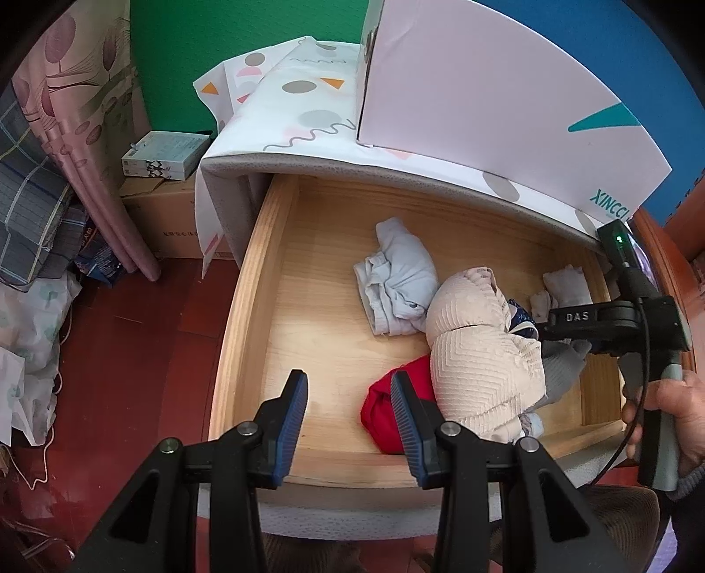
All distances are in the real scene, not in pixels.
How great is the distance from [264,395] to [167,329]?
1.553ft

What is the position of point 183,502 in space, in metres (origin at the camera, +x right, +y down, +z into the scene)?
(-0.044, 0.053, 0.047)

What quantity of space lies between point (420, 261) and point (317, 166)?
135mm

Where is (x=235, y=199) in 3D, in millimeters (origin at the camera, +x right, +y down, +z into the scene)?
(-88, -81, 187)

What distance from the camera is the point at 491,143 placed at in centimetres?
14.0

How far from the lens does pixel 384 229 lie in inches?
10.30

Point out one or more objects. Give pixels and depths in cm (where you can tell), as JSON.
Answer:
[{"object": "cardboard box", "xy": [163, 220], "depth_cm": 46.8}, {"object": "pink patterned curtain", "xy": [83, 145]}, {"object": "big white box", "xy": [485, 101], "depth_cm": 11.3}, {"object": "patterned white sheet", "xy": [303, 119], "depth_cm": 16.3}, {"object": "wooden drawer", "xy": [246, 317], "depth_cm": 17.2}, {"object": "pale blue garment", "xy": [396, 277], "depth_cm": 23.9}]

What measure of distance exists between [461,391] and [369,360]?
0.10m

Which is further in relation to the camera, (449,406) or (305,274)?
(305,274)

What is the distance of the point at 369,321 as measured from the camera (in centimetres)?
25.1

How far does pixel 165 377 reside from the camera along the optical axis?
19.16 inches

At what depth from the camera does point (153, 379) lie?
0.48 meters

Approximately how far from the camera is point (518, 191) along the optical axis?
0.533 ft

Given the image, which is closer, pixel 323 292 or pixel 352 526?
pixel 352 526

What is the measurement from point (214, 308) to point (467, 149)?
1.913 feet

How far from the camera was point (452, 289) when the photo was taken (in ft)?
0.68

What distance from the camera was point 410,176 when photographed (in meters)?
0.15

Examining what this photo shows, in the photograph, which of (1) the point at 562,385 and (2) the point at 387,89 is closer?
(2) the point at 387,89
